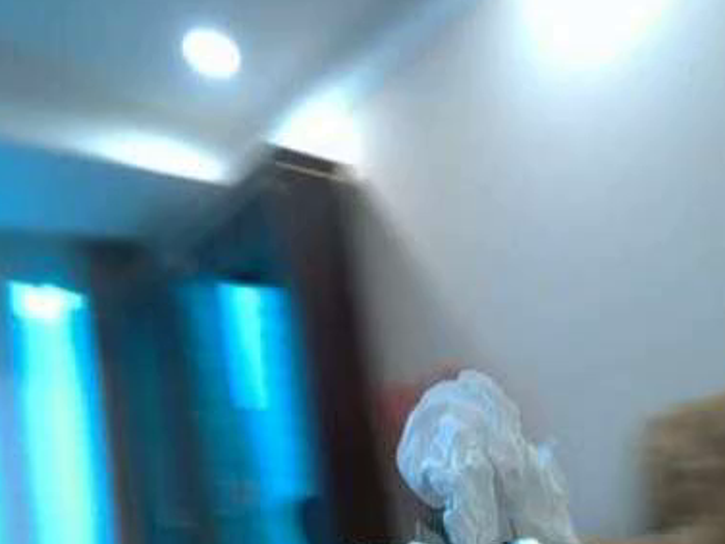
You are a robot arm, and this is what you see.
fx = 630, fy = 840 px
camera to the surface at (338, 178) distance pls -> roughly 298.4 cm
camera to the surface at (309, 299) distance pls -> roughly 267.4 cm
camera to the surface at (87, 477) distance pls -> roughly 377.6 cm
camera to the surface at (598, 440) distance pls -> roughly 207.0 cm
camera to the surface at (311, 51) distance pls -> roughly 307.3 cm
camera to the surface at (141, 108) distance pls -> roughly 315.7 cm
